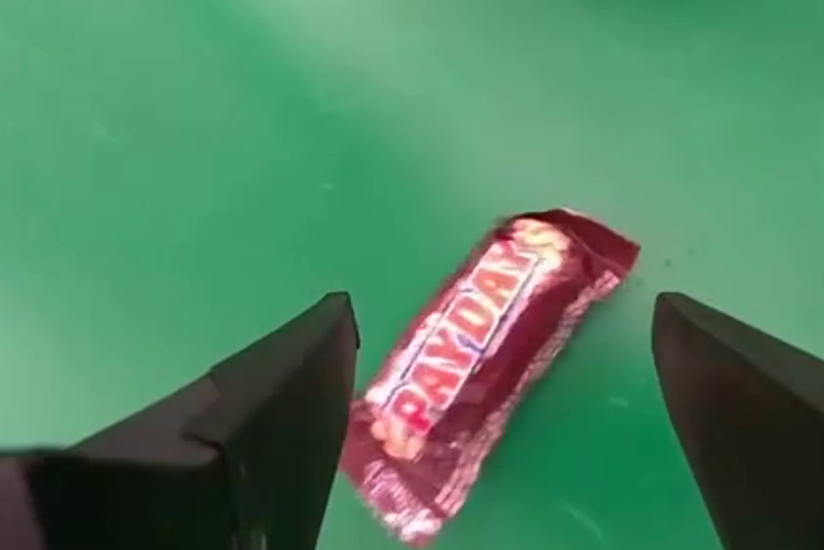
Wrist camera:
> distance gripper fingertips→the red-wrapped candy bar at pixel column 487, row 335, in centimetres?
4.3 centimetres
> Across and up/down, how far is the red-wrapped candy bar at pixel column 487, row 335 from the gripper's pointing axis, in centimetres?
0.2 centimetres left, 2.4 centimetres down
